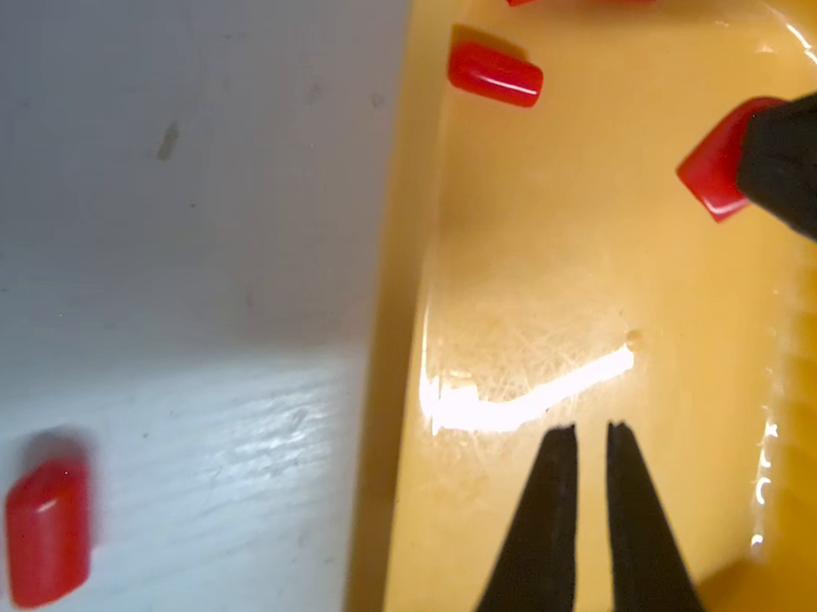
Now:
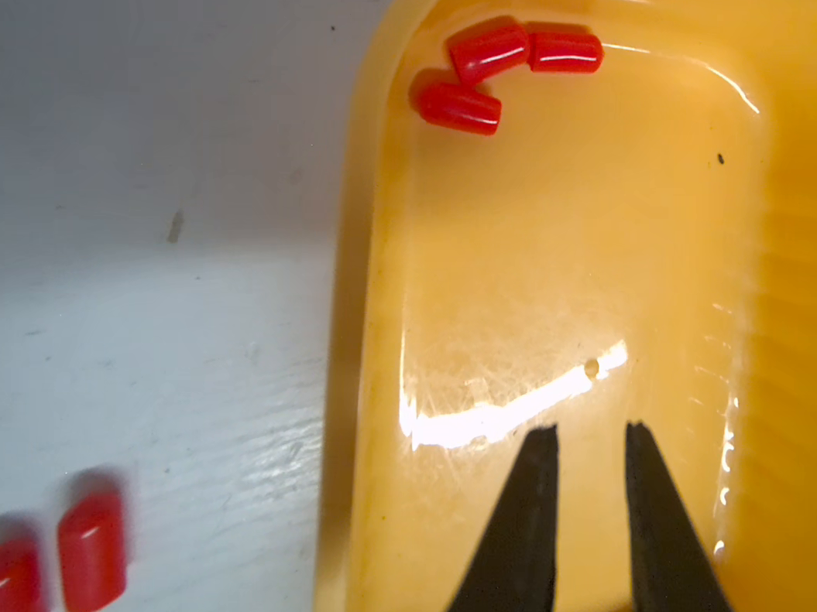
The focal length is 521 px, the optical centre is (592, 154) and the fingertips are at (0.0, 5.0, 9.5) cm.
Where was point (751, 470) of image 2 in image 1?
[795, 462]
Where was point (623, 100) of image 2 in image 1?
[681, 44]
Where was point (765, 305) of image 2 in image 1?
out of view
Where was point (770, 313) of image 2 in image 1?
out of view
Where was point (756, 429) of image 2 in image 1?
[803, 416]
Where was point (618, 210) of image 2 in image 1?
[669, 164]
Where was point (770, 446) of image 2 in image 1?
out of view
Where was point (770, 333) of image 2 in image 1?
out of view
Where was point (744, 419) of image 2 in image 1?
[789, 405]
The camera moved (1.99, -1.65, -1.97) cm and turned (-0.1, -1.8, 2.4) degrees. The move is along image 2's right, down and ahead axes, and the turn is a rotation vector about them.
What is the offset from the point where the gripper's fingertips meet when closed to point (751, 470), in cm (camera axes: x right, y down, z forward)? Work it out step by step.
Same point in image 1: (795, 462)
Lens distortion: small
Without the rotation = (795, 462) rotated by (0.1, 1.8, -2.4) degrees = (827, 456)
Parallax in x = 827 − 751 = 76 px
Pixels from centre = 827 − 592 = 235 px
Depth = (focal length × move right − pixels from centre × move ahead) / parallax = (521 × 1.99 − 235 × (-1.97)) / 76 = (1036.79 − (-462.95)) / 76 = 1499.74 / 76 = 19.7 cm
Right of the camera ≈ 6.0 cm
Down from the camera ≈ 11.2 cm
From the fingertips = (right, down, depth) − fingertips = (6.0, 11.2, 19.7) − (0.0, 5.0, 9.5) = (6.0, 6.2, 10.2) cm
If I closed now, would that point be between the fingertips? no
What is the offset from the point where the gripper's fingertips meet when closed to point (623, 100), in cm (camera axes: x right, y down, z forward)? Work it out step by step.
Same point in image 1: (681, 44)
Lens distortion: small
Without the rotation = (681, 44) rotated by (0.1, 1.8, -2.4) degrees = (693, 38)
Parallax in x = 693 − 623 = 70 px
Pixels from centre = 693 − 592 = 101 px
Depth = (focal length × move right − pixels from centre × move ahead) / parallax = (521 × 1.99 − 101 × (-1.97)) / 70 = (1036.79 − (-198.97)) / 70 = 1235.76 / 70 = 17.7 cm
Right of the camera = (x − centre x) × depth / focal length = (623 − 592) × 17.7 / 521 = 1.1 cm
Down from the camera = (y − centre y) × depth / focal length = (100 − 154) × 17.7 / 521 = -1.8 cm
From the fingertips = (right, down, depth) − fingertips = (1.1, -1.8, 17.7) − (0.0, 5.0, 9.5) = (1.1, -6.8, 8.2) cm
If I closed now, would that point be between the fingertips? no
